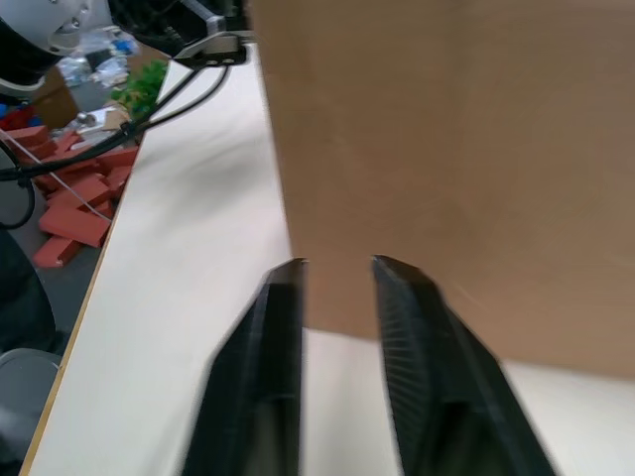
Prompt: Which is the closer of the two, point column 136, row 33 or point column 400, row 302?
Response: Point column 400, row 302.

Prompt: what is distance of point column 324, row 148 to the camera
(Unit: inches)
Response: 4.3 inches.

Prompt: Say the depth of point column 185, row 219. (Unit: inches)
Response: 10.6 inches.

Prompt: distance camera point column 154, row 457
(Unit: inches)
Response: 6.1 inches.

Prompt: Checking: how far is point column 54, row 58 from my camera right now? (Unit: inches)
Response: 10.3 inches.

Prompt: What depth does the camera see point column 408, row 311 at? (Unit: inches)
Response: 2.8 inches.

